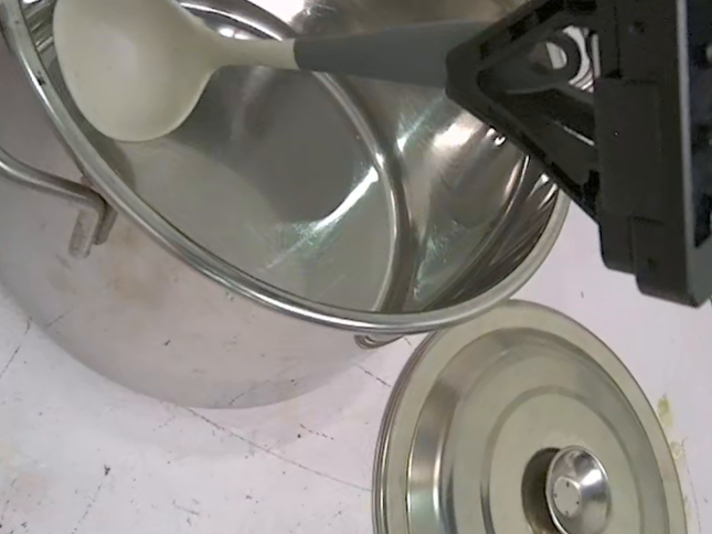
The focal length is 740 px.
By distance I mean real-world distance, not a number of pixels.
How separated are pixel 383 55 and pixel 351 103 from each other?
0.883ft

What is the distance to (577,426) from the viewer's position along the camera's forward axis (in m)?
0.509

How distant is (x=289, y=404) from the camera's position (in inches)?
17.20

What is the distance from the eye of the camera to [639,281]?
0.497 ft

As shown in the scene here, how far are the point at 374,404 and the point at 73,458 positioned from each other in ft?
0.544

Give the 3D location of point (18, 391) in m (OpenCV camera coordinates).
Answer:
(-0.153, 0.053, 0.379)

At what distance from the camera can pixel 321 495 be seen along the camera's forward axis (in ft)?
1.403

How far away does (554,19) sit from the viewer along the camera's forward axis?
175mm

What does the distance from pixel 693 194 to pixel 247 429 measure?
325 mm

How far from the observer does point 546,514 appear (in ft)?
1.542

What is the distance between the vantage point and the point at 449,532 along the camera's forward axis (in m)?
0.445

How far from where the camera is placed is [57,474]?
37.5 cm

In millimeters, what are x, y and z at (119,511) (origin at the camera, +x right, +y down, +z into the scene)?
(-108, 108, 381)

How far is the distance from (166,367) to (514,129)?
0.212 meters

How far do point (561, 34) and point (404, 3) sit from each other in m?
0.278

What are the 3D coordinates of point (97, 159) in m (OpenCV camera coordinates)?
(-0.078, -0.032, 0.246)

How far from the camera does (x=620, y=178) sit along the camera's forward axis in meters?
0.145
